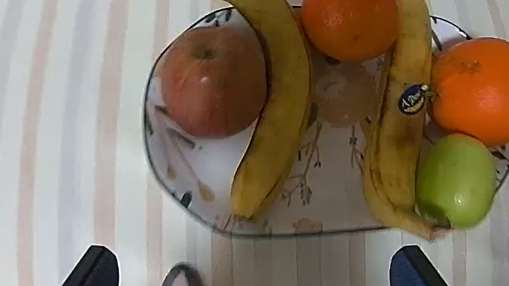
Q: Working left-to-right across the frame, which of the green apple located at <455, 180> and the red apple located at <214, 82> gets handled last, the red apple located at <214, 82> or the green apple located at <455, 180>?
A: the green apple
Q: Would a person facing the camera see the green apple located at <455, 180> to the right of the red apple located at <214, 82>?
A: no
